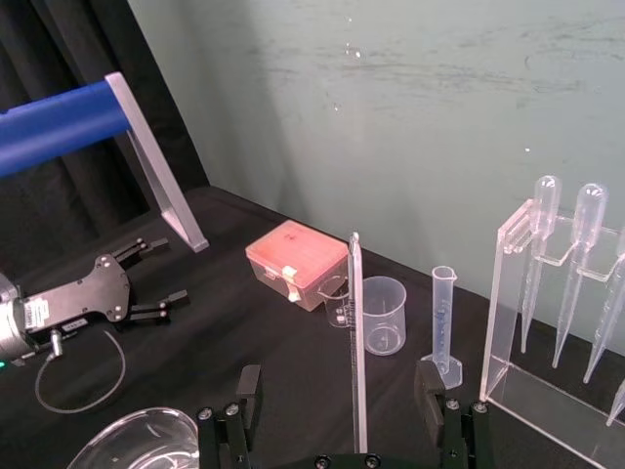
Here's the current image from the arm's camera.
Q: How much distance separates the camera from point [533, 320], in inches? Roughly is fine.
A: About 16 inches from the camera.
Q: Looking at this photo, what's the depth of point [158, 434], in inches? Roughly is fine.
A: Roughly 11 inches from the viewpoint.
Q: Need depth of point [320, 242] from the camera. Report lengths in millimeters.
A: It's about 500 millimeters away.
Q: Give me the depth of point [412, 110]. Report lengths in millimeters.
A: 692 millimeters, roughly.
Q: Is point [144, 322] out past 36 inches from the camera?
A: No.
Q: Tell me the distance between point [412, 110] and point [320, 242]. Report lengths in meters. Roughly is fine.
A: ~0.35 meters
